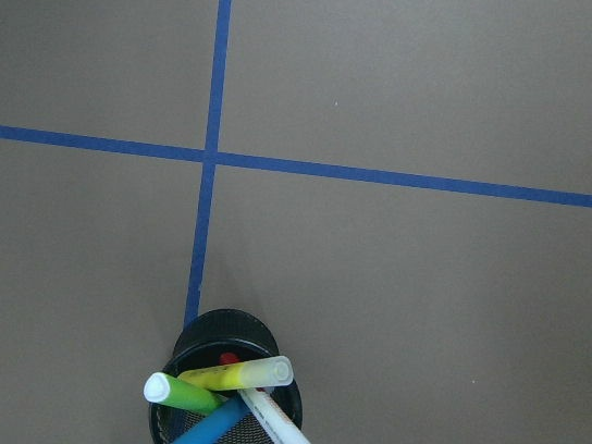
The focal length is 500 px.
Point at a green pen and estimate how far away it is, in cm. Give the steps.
Location: (164, 390)
Opposite edges: (180, 409), (186, 383)
Apparent span = √((186 - 180)² + (409 - 383)²) = 27 px
Actual span ≈ 1.5 cm
Depth = focal length · actual span / apparent span = 500 · 1.5 / 27 = 27.8 cm
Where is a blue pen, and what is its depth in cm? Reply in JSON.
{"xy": [223, 419], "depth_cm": 32.2}
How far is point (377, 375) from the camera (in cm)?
39.3
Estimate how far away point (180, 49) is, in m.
0.40
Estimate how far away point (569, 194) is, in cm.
40.4
